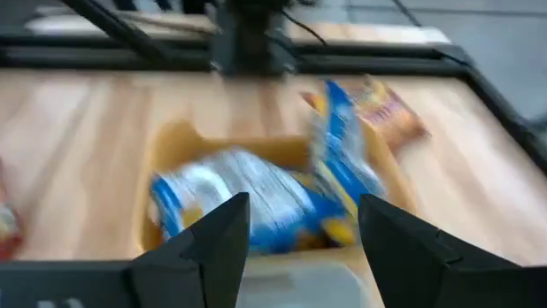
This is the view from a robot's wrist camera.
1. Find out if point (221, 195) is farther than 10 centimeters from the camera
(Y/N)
Y
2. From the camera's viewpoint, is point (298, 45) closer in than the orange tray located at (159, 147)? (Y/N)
N
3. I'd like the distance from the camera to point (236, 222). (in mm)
approx. 83 millimeters
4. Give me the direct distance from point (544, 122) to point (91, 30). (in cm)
approx. 75.5 centimeters
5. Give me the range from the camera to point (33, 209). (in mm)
approx. 298 millimeters
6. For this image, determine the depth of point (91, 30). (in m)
approx. 0.518 meters
